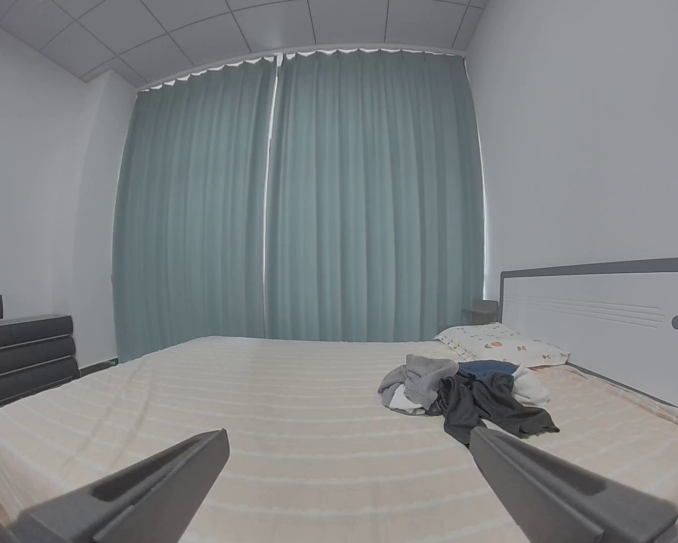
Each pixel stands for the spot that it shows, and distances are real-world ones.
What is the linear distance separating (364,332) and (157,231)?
2.020 meters

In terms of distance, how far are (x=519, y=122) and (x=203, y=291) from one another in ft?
8.464

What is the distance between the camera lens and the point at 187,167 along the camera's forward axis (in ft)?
6.983

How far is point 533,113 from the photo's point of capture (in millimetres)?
1179

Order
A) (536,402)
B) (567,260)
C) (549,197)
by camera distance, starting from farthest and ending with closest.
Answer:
(549,197)
(567,260)
(536,402)

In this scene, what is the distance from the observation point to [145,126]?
7.229 feet

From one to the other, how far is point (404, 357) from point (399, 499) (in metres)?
0.942

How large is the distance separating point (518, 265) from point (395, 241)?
87.7 centimetres

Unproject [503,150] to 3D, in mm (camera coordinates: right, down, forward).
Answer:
(1111, -862, 1568)

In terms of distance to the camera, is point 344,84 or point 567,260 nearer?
point 567,260

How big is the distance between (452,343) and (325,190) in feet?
4.647

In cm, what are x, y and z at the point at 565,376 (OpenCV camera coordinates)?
(90.7, 39.1, 78.7)

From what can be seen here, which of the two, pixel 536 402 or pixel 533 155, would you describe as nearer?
pixel 536 402

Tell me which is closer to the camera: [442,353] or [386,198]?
[442,353]

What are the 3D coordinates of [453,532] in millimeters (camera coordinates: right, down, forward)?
(165, 367, 245)

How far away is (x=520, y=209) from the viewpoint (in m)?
1.395

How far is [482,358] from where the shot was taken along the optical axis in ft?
3.275

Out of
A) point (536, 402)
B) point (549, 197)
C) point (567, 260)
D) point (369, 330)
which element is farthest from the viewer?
point (369, 330)

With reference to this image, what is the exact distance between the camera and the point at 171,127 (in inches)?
85.51

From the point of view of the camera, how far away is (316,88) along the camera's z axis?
2.070m

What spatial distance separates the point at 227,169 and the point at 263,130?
442 mm

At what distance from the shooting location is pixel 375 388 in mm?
834

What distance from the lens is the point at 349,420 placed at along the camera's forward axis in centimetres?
61.6
